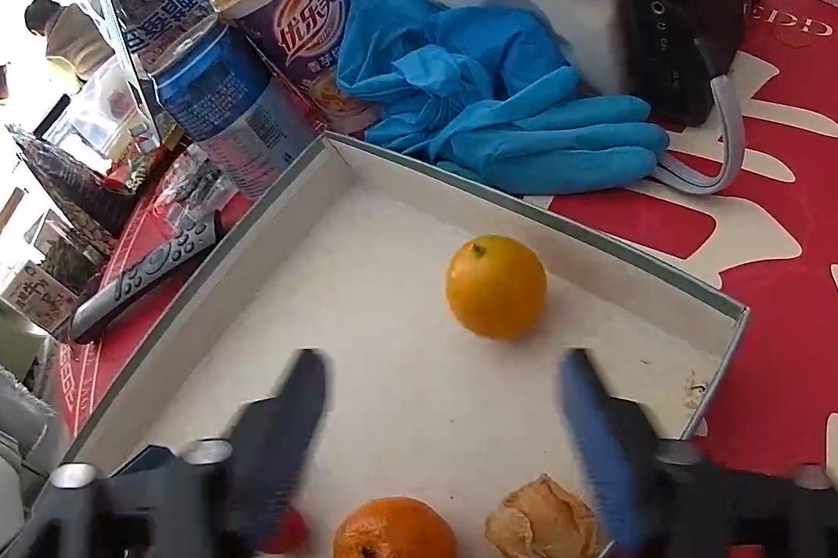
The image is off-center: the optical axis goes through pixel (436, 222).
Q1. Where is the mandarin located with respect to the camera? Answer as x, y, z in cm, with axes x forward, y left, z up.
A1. 10.8, 1.3, -8.6

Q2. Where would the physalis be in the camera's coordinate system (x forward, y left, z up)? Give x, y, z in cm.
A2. 10.6, -2.6, -7.5

